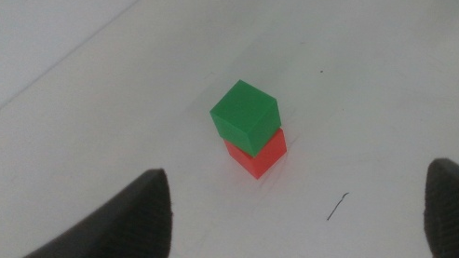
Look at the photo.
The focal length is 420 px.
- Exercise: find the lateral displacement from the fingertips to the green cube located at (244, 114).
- left by 0.046 meters
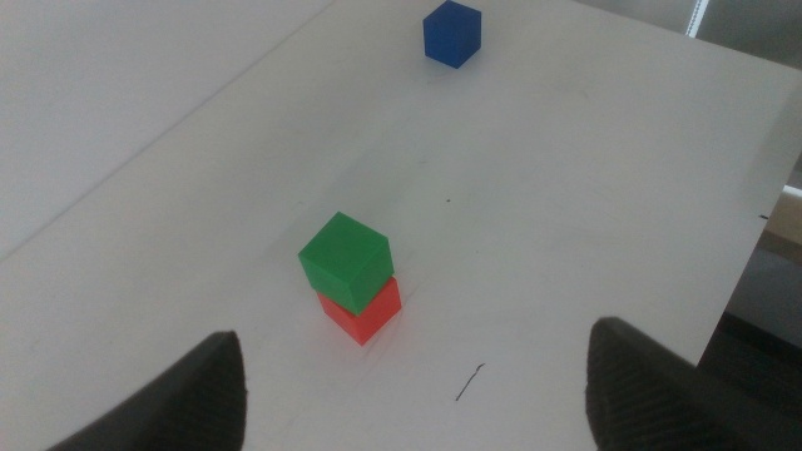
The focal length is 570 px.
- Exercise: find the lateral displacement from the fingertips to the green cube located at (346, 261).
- left by 0.044 meters
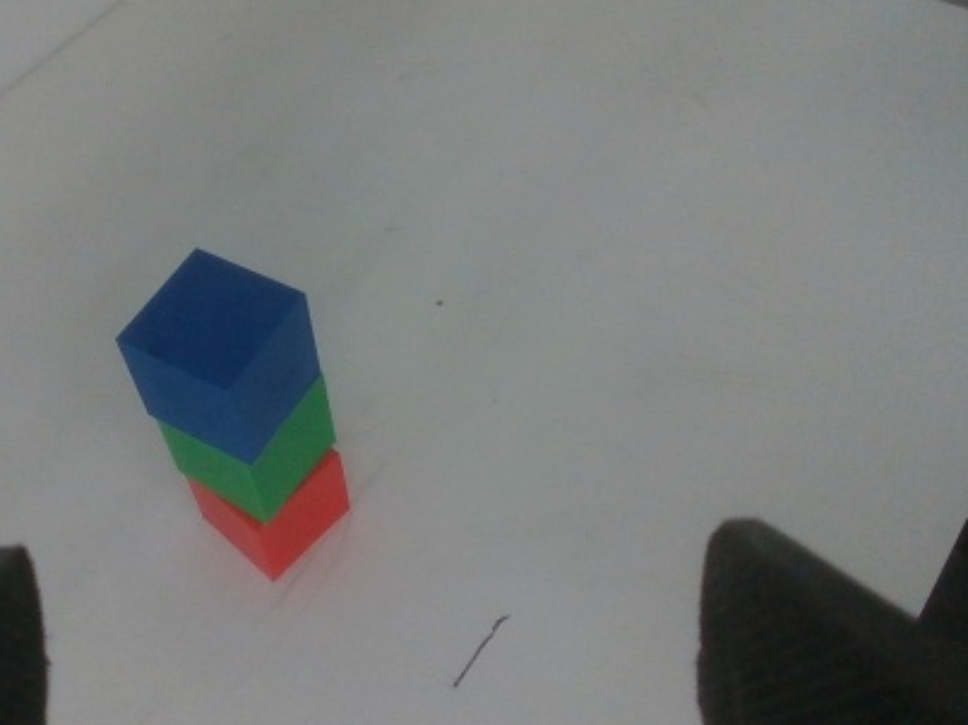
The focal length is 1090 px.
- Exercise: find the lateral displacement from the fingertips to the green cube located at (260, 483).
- left by 0.036 meters
